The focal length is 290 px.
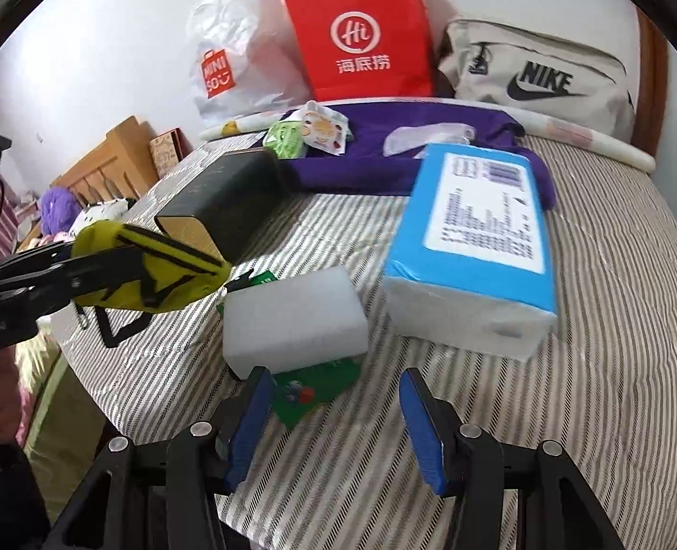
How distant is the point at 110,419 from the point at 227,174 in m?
0.249

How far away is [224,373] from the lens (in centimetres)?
18.4

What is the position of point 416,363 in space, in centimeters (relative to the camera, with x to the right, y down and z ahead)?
(4.7, 5.2, 16.4)

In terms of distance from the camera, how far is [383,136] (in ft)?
1.199

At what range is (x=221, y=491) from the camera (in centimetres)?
5.7

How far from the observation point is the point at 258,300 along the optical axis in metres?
0.165

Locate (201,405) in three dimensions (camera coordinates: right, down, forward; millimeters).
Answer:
(-94, 88, 169)

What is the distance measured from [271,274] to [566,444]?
9.65 inches

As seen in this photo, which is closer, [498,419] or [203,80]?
[498,419]

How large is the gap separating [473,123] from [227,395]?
0.422m

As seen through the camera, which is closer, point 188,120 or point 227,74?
point 227,74

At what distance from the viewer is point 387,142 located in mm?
330

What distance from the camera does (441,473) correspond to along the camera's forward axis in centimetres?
6.0

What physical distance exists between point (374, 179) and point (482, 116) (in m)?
0.220

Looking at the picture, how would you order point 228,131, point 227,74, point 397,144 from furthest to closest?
1. point 228,131
2. point 227,74
3. point 397,144

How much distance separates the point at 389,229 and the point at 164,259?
0.581ft

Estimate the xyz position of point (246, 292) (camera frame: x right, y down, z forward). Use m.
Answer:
(-0.056, 0.010, 0.171)

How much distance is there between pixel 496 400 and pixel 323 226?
0.202 meters

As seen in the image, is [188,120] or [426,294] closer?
[426,294]

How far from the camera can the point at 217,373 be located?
0.185 m

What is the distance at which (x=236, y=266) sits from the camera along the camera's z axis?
25.3 cm

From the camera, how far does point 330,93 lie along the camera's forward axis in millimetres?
488

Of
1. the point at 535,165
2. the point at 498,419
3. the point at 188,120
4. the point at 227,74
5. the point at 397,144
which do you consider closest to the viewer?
the point at 498,419
